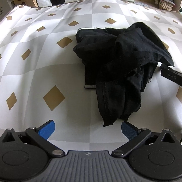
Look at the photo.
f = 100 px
Input: Is the checked tablecloth seen at column 34, row 72 less than 41 centimetres away from where the picture was taken? Return a boolean.
Output: true
Input: Please tell me the depth of the black garment seen at column 120, row 67 as seen from the camera. A rough figure will do. Don't use digits.
Output: sixteen centimetres
Input: Give the depth of the white-trimmed hem seen at column 90, row 86 relative to the camera. A rough figure will do. Don't use digits.
Output: twenty-two centimetres
Input: How much distance separates the camera from the spot at column 167, row 46? A rough figure will do. Don't use digits.
Output: twenty-seven centimetres
Input: Can you measure the white-trimmed hem seen at column 90, row 86 to the spot at column 121, row 22? A rough figure will do. Don't use digits.
Output: thirty-six centimetres
Input: As seen in the photo, which lies farther from the camera: the spot at column 121, row 22 or the spot at column 50, row 123?
Output: the spot at column 121, row 22
